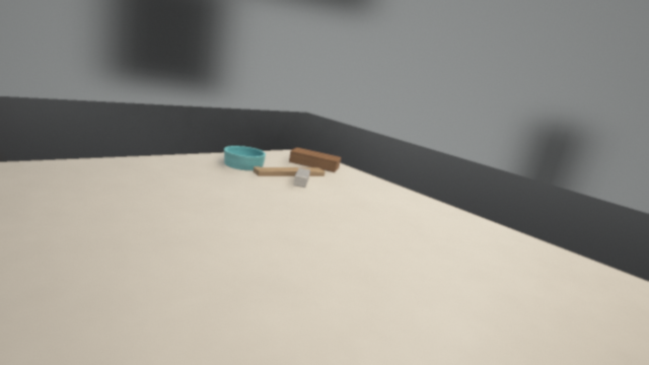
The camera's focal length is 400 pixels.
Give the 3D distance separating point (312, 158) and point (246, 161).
Around 14 cm
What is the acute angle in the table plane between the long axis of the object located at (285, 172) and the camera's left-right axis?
Around 32 degrees
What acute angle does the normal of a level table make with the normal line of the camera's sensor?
Around 74 degrees
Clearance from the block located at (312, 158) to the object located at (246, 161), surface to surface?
Around 7 cm
